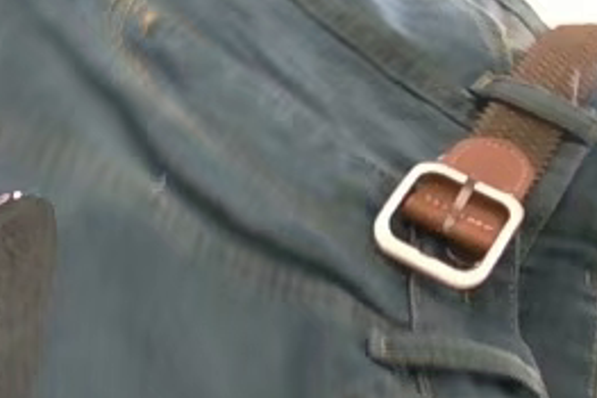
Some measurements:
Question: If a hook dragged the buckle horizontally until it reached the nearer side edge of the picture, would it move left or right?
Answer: right

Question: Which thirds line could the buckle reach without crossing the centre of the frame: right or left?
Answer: right

